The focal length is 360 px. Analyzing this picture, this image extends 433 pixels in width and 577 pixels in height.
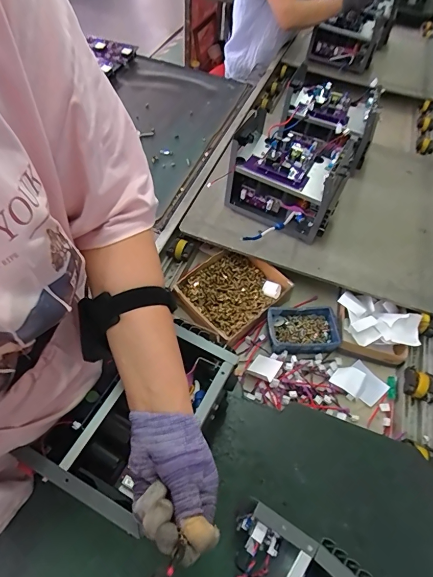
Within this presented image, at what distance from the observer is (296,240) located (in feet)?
2.775

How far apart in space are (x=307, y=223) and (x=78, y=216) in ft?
2.002

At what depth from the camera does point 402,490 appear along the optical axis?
550mm

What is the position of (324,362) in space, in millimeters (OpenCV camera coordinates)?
(227, 155, 751)

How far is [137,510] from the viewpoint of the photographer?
0.311 metres

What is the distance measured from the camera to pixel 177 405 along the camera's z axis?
34.0 cm

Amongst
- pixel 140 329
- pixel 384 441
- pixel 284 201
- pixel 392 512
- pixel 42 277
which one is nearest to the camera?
pixel 42 277

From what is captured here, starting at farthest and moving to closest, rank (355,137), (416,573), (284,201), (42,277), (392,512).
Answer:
1. (355,137)
2. (284,201)
3. (392,512)
4. (416,573)
5. (42,277)

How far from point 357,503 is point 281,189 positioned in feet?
1.951

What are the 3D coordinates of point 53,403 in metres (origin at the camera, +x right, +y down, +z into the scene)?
(-0.182, 0.129, 0.399)

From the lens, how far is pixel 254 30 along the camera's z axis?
140.9 cm

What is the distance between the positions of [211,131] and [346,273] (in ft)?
2.042

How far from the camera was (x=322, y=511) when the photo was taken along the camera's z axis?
0.522 metres

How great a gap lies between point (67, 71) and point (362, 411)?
0.722 m

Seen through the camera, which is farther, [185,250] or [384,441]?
[185,250]

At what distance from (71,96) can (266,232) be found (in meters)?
0.637

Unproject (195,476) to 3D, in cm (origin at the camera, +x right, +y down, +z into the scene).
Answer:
(-1.8, 16.3, 31.0)

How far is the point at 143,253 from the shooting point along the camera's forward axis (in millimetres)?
385

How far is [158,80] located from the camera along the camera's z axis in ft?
4.061

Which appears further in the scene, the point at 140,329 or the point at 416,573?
the point at 416,573

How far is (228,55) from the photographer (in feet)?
5.080

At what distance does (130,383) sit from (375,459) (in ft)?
1.471

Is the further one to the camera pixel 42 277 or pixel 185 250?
pixel 185 250
